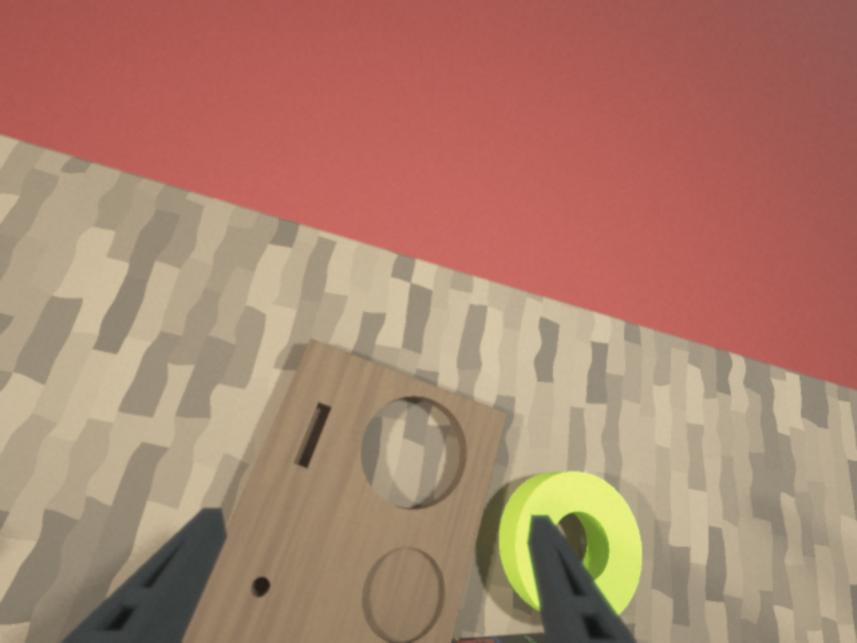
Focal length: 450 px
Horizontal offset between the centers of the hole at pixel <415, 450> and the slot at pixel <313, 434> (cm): 4.9
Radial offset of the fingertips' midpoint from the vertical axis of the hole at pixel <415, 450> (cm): 4.0
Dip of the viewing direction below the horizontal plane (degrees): 67
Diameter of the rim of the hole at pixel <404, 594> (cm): 3.8
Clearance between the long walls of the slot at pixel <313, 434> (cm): 0.7
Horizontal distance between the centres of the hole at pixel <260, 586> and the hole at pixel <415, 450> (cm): 8.5
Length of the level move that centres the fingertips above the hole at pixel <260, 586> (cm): 4.6
